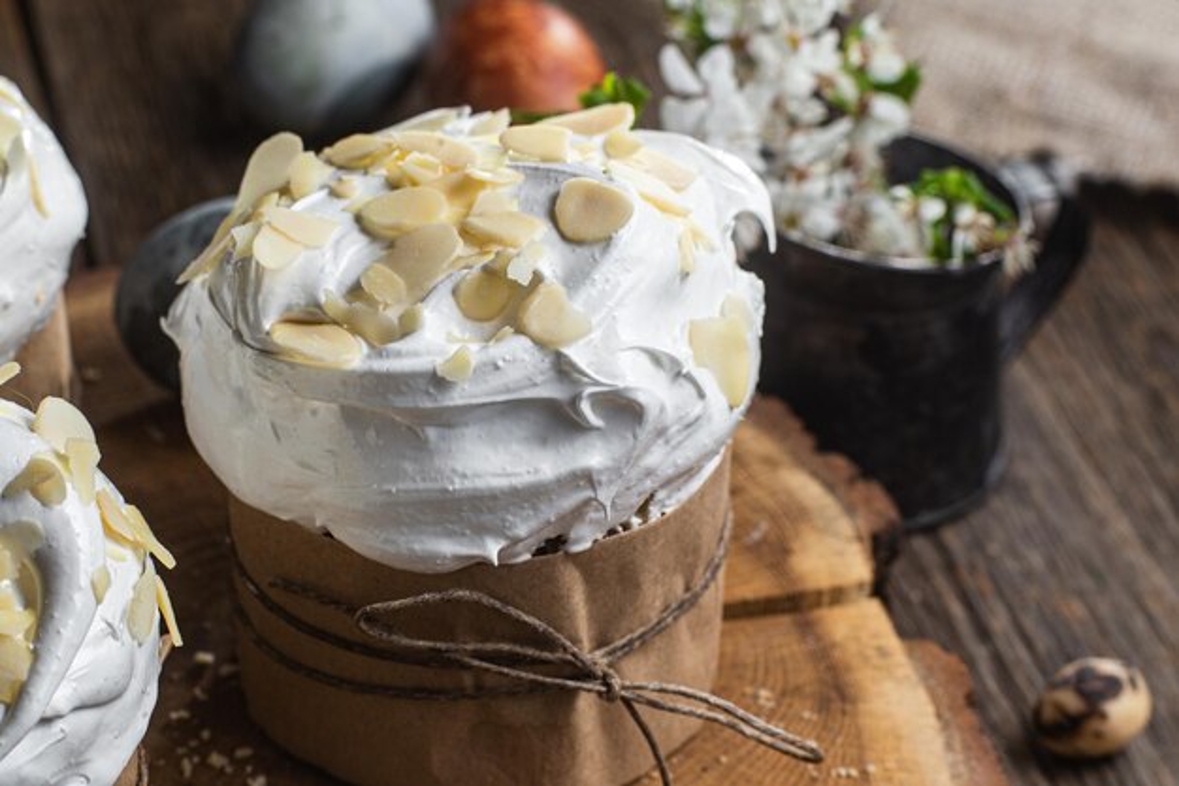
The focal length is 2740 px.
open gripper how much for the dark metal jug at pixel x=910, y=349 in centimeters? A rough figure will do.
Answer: Measured across, the dark metal jug at pixel x=910, y=349 comes to 8 cm.
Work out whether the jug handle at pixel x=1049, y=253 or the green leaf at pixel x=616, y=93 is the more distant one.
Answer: Seen from the camera, of the jug handle at pixel x=1049, y=253 and the green leaf at pixel x=616, y=93 the further one is the jug handle.
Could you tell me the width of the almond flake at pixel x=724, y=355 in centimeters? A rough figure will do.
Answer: A grasp on the almond flake at pixel x=724, y=355 requires a jaw opening of about 1 cm.
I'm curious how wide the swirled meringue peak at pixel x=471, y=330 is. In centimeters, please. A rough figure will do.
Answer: Side to side, the width of the swirled meringue peak at pixel x=471, y=330 is about 12 cm.
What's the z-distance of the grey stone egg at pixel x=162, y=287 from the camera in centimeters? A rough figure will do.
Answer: The range from the camera to the grey stone egg at pixel x=162, y=287 is 71 cm.
